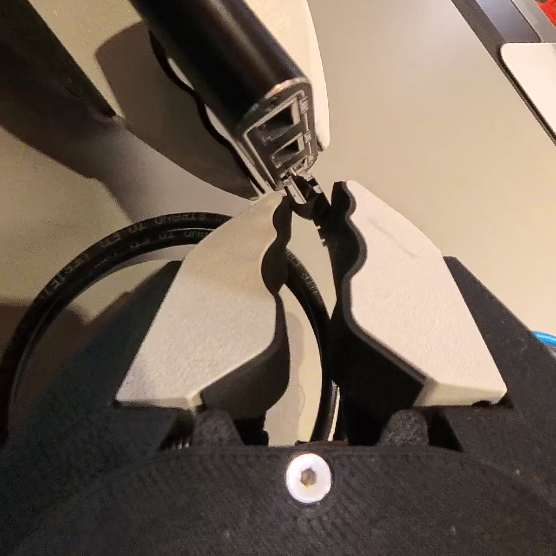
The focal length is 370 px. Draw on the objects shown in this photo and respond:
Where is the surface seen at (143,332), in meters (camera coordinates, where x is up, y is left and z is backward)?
(-0.010, 0.026, -0.081)

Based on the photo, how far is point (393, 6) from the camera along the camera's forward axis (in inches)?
11.80

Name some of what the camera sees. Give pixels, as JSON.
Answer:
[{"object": "black ethernet cord", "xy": [141, 232]}]

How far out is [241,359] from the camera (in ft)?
0.244

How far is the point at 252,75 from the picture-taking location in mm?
74

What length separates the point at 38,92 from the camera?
0.179 metres

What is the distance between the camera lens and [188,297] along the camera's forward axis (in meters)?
0.088

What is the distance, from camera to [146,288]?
3.57 inches

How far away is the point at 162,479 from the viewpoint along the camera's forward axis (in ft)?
0.186

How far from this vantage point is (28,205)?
0.540ft

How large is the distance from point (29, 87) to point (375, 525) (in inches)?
8.60

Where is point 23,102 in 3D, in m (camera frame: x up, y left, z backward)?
(0.083, 0.116, -0.176)

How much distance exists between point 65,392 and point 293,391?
0.116 m
